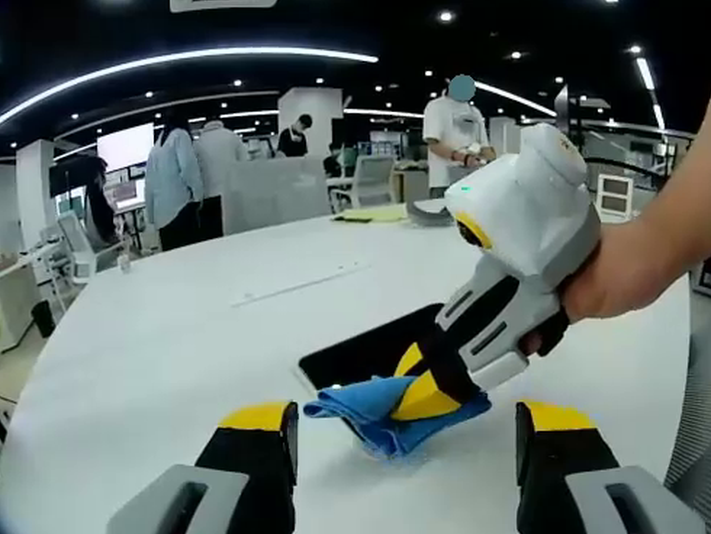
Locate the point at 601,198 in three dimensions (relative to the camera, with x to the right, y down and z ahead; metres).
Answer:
(1.156, -0.339, 1.094)

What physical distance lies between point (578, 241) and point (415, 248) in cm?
58.1

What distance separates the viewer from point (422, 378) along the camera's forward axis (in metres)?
0.188

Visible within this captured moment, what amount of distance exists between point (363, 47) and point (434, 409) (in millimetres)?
5119

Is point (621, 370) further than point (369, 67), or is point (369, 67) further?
point (369, 67)

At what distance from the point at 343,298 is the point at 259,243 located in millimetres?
485

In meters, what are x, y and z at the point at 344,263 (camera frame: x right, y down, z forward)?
(-0.023, -0.008, 0.652)

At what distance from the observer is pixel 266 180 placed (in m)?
1.200

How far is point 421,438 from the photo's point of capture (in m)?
0.190

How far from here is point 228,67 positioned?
13.604ft

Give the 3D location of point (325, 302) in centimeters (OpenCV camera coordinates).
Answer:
(-4.8, 5.6, 48.8)

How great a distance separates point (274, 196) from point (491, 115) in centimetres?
564.8

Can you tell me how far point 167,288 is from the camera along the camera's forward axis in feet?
1.994

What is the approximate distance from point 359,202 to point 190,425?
8.981 ft

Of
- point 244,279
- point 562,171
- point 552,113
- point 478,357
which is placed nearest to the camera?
point 562,171

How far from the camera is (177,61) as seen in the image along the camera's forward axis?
339.0 centimetres

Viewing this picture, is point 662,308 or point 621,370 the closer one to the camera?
point 621,370

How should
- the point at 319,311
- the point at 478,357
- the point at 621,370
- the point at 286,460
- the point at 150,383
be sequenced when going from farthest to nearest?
the point at 319,311, the point at 150,383, the point at 621,370, the point at 478,357, the point at 286,460

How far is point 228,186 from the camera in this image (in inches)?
44.42

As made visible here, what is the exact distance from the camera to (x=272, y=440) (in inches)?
3.25

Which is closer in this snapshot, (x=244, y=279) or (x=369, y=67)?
(x=244, y=279)

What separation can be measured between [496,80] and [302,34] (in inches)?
143.49

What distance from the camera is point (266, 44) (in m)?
3.471
